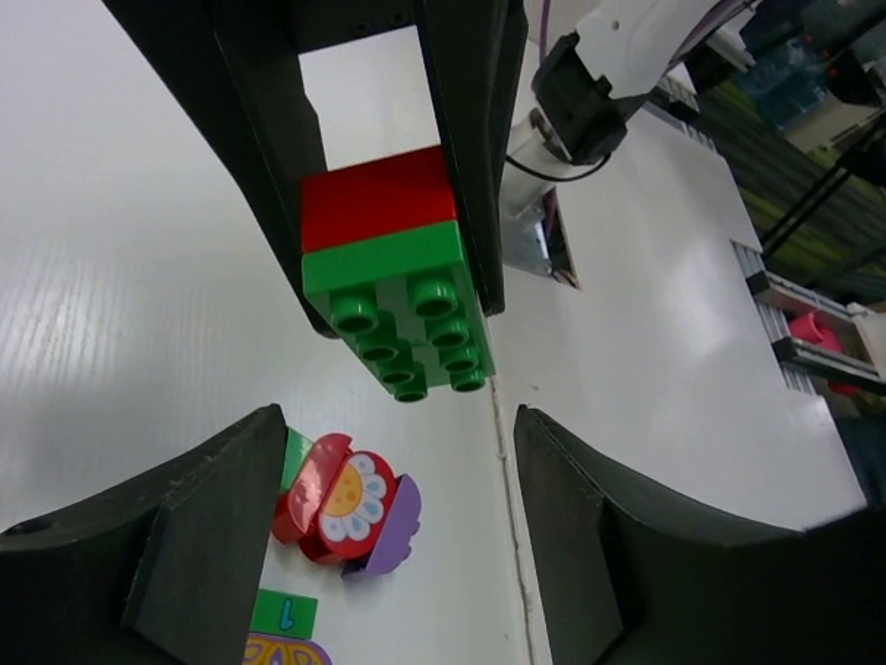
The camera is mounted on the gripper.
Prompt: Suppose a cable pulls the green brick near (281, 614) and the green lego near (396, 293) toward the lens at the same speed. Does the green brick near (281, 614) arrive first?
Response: No

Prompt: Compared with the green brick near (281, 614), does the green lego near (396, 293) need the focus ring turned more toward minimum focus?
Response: Yes

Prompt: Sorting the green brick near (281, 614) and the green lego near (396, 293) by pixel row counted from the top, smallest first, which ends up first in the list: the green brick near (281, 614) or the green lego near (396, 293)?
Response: The green lego

